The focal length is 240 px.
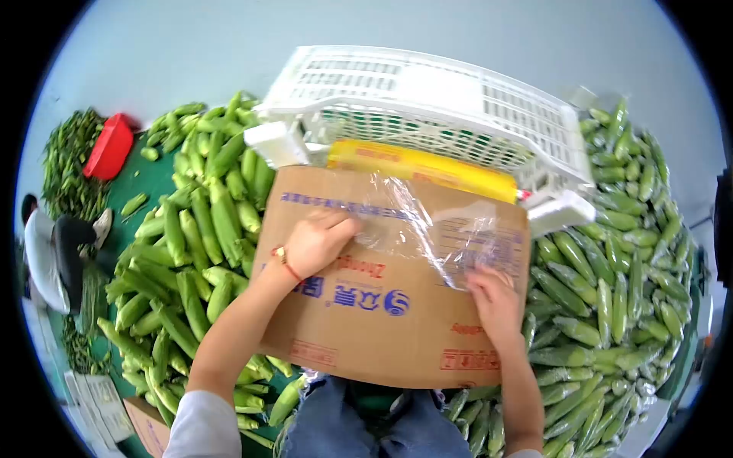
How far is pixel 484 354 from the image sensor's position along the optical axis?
324mm

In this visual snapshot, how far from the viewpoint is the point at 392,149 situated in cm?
48.6

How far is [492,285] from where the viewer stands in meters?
0.311

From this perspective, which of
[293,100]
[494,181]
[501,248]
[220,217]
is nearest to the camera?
[293,100]

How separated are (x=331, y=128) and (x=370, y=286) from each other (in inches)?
15.42

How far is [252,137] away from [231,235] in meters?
0.343

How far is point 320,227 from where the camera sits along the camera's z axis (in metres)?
0.310

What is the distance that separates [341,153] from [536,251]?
639 mm

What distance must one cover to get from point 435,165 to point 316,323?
1.217ft

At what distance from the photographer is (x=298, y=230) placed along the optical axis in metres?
0.324

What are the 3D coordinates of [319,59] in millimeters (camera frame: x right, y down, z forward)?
(-91, -282, 309)

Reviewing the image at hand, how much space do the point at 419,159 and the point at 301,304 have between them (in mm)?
359

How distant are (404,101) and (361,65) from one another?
0.109 metres

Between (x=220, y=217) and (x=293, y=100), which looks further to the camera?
(x=220, y=217)

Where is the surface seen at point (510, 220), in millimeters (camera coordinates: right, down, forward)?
(252, -16, 384)

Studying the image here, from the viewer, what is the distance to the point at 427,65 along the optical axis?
29.8cm

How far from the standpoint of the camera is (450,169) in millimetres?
459

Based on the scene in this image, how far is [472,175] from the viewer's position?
45.2 centimetres

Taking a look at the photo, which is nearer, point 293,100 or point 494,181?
point 293,100

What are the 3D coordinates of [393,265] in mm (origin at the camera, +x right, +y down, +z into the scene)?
(29, 57, 360)

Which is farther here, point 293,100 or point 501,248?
point 501,248

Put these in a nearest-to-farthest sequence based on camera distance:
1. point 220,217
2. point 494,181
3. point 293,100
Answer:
1. point 293,100
2. point 494,181
3. point 220,217

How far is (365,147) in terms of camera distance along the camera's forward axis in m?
0.479
